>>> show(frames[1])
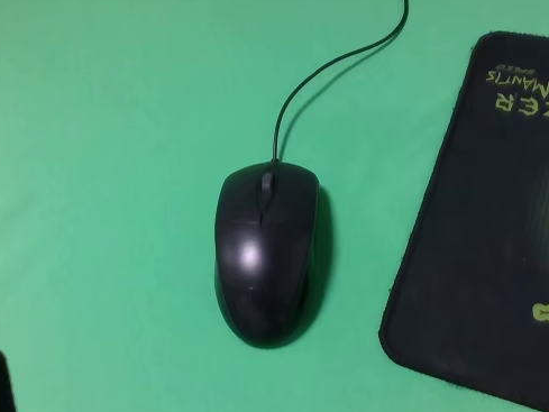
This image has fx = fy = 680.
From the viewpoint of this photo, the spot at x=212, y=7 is 21 inches away.
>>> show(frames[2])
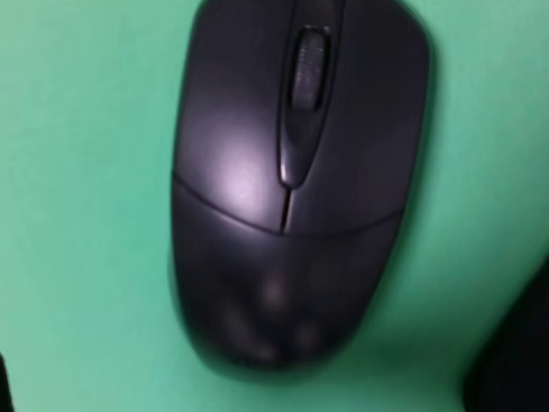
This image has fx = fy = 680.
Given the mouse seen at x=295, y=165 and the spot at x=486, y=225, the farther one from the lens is the spot at x=486, y=225.
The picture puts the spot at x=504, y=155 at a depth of 7 inches.
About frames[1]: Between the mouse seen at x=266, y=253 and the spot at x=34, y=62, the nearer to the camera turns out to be the mouse seen at x=266, y=253.
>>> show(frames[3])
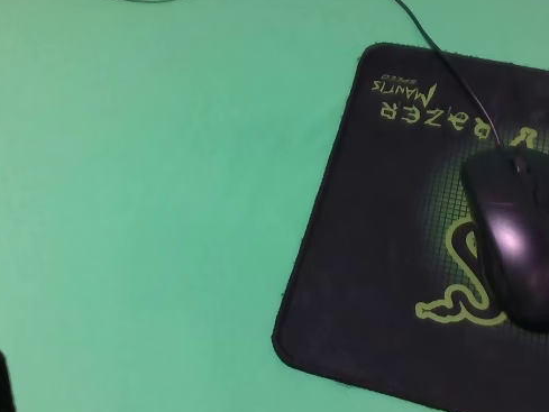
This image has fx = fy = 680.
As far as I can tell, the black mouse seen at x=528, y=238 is 14 inches from the camera.
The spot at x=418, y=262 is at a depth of 15 inches.
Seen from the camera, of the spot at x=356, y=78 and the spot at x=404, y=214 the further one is the spot at x=356, y=78.
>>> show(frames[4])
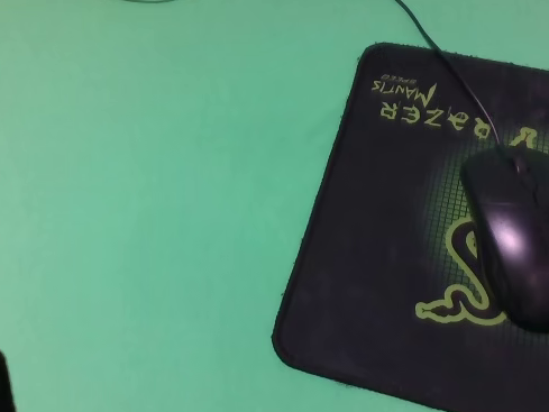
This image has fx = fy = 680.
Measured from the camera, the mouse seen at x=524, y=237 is 14 inches away.
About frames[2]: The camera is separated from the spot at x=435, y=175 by 7 inches.
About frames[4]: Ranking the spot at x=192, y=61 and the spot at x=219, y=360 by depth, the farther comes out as the spot at x=192, y=61.
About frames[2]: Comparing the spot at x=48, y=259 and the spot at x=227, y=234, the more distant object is the spot at x=48, y=259.
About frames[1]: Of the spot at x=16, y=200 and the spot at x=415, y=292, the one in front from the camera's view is the spot at x=415, y=292.
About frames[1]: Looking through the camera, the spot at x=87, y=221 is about 17 inches away.
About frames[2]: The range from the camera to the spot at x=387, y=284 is 8 inches.
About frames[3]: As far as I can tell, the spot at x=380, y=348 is 14 inches from the camera.
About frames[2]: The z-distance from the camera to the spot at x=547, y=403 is 8 inches.
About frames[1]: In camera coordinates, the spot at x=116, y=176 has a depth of 18 inches.
